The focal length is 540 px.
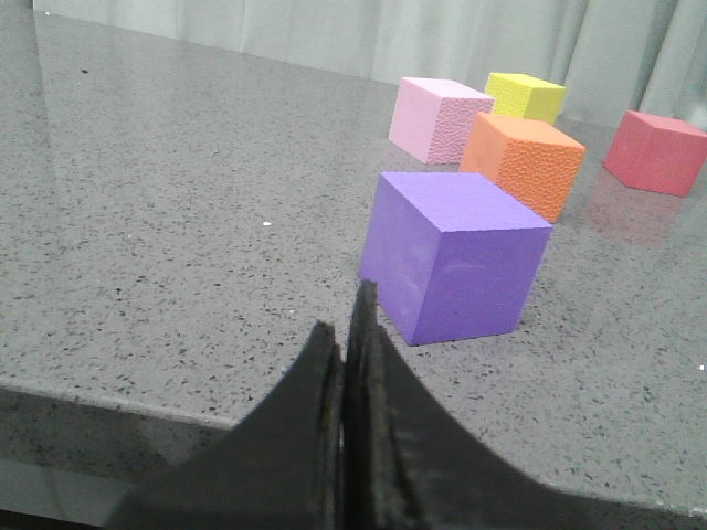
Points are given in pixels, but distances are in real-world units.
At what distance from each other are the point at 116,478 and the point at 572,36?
72.8 centimetres

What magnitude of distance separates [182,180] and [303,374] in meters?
0.285

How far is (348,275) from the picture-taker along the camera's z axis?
11.33 inches

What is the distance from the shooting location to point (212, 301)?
0.806 feet

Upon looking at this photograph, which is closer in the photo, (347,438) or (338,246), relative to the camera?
(347,438)

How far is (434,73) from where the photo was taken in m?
0.753

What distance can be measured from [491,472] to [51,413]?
0.568 feet

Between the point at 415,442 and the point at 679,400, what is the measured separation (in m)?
0.225

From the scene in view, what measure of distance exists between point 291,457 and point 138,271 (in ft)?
0.697

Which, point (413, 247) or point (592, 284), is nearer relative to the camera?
point (413, 247)

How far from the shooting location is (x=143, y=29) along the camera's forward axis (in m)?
0.757

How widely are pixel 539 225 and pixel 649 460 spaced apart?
101 mm

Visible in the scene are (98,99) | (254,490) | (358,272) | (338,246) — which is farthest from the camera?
(98,99)

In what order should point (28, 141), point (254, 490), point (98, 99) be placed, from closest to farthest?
point (254, 490)
point (28, 141)
point (98, 99)

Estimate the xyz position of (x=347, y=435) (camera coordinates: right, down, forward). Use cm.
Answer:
(-0.1, 3.8, 10.6)

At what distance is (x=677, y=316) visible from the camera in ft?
1.022

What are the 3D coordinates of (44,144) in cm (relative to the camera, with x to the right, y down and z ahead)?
(-20.7, -6.5, 36.6)

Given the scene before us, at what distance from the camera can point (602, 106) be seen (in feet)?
2.454

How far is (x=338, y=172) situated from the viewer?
420 mm

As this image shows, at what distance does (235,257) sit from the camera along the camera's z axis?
28.3cm

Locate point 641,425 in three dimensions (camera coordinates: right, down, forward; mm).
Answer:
(118, 76, 225)

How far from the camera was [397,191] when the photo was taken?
0.814 feet
